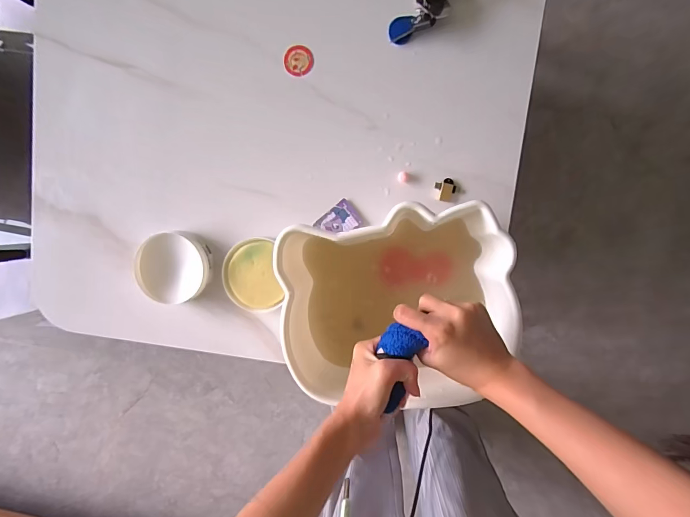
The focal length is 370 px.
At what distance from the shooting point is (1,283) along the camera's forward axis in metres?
2.064

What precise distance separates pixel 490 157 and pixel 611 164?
544mm

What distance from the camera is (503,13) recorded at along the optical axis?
0.470 metres

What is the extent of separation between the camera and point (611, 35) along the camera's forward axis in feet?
2.698

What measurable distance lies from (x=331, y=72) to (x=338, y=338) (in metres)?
0.362

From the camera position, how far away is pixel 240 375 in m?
1.002

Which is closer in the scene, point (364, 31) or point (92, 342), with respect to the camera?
point (364, 31)

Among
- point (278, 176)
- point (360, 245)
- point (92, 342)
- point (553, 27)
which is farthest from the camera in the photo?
point (92, 342)

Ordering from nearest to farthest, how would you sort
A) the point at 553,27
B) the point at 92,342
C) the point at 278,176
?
the point at 278,176 < the point at 553,27 < the point at 92,342

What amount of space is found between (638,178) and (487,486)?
0.755 m

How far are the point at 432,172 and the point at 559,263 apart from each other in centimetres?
58.0

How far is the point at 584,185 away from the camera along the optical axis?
853 mm

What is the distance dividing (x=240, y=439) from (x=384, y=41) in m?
1.016

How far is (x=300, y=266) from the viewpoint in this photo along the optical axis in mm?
470

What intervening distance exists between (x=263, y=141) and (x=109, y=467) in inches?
43.89

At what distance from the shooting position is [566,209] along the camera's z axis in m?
0.871

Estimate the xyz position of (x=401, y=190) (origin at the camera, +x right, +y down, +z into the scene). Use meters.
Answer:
(0.077, -0.093, 0.503)

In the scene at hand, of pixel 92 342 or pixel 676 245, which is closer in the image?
pixel 676 245

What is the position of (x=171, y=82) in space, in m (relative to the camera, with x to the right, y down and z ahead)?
(-0.248, -0.252, 0.528)

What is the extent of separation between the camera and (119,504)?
1.087 metres

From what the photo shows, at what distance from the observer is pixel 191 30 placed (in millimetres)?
526

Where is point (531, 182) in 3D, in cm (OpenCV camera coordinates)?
(44.8, -18.4, 88.9)

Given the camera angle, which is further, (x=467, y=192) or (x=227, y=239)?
(x=227, y=239)
